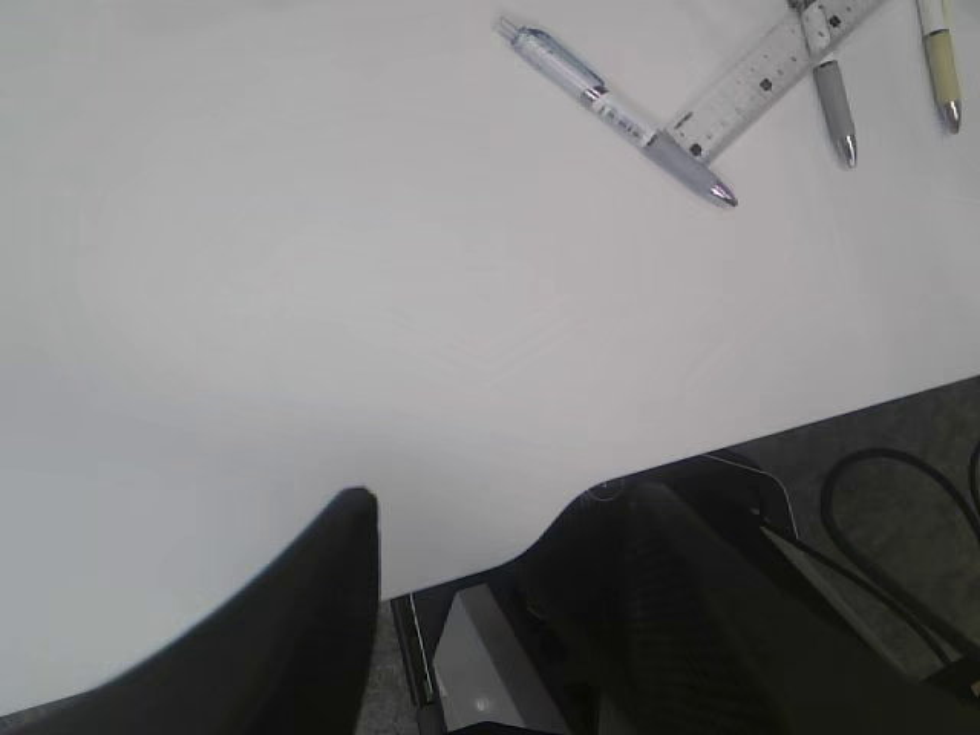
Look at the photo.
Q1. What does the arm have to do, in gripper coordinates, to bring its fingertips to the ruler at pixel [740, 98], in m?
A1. 0.124 meters to the right; 0.050 meters up; 0.310 meters forward.

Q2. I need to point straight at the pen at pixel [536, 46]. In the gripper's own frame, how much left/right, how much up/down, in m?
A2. 0.018 meters to the right; 0.075 meters up.

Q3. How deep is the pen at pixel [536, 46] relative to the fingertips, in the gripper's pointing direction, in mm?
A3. 296 millimeters.

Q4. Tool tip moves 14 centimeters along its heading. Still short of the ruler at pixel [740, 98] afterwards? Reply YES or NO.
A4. YES.

